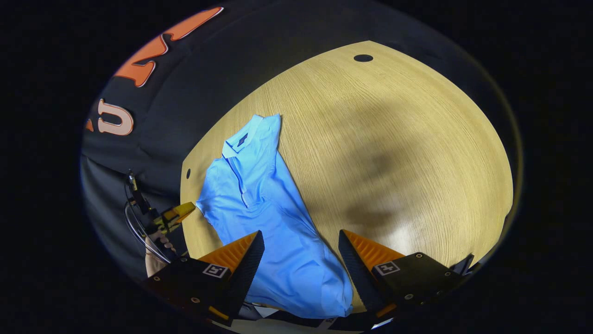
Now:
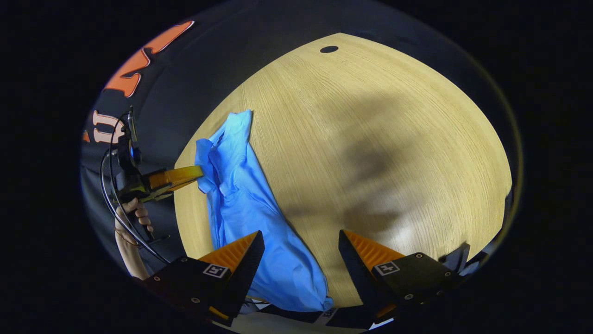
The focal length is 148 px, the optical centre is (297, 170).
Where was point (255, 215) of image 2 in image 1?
[284, 230]
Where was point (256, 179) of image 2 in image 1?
[289, 193]
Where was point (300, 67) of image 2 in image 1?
[335, 74]
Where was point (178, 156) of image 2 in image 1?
[188, 152]
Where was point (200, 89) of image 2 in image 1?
[220, 84]
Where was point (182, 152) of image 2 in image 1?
[193, 149]
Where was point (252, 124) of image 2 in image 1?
[282, 130]
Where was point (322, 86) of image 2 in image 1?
[362, 99]
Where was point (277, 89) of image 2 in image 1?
[310, 95]
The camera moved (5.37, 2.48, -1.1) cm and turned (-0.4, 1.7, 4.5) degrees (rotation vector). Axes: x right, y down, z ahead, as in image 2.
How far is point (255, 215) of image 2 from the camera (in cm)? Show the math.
Same point in image 1: (284, 230)
Lens distortion: too large to triangulate
Depth by eye ≈ 24.2 cm
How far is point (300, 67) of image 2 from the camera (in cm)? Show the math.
Same point in image 1: (335, 74)
Lens distortion: too large to triangulate
Depth by eye ≈ 28.9 cm
